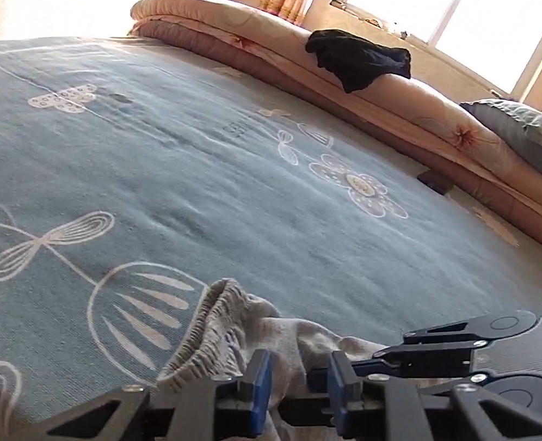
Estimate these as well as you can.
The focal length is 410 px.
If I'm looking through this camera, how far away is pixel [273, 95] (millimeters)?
963 millimeters.
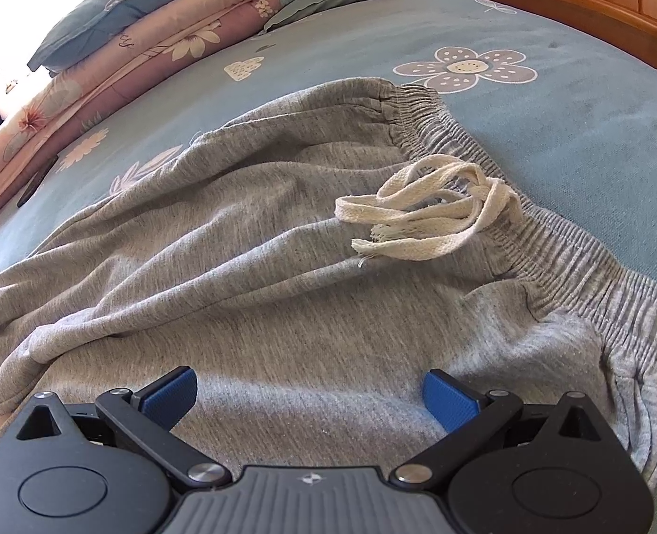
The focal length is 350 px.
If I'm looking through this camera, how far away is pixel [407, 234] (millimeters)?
167 millimeters.
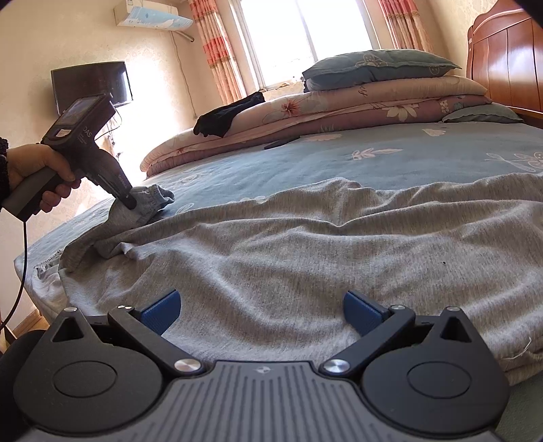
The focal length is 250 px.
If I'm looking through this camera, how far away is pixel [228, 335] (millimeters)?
154 millimeters.
